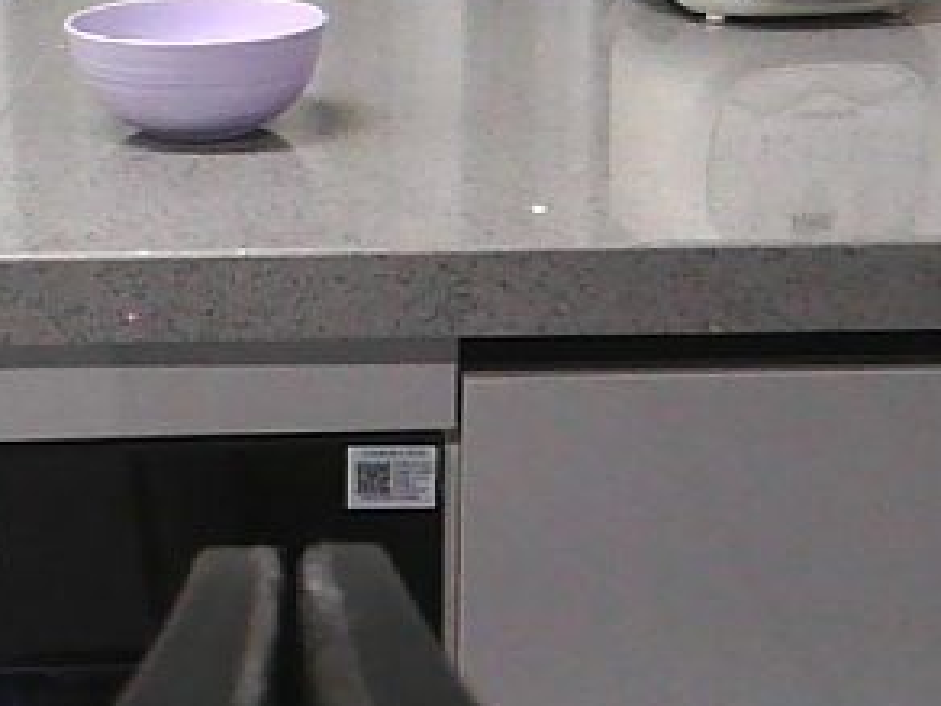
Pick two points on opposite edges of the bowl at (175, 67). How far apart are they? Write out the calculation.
Real size: about 11.5 cm
Endpoints: (78, 67), (314, 67)
Size in the image = 314 - 78 = 236 px
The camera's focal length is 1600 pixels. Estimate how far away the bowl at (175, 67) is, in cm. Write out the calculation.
Depth = focal length * real size / size in the image = 1600 * 11.5 / 236 = 78.0 cm
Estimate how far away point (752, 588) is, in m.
0.696
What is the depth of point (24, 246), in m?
0.649
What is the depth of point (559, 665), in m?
0.710
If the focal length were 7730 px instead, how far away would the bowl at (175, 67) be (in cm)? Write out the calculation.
Depth = focal length * real size / size in the image = 7730 * 11.5 / 236 = 376.7 cm
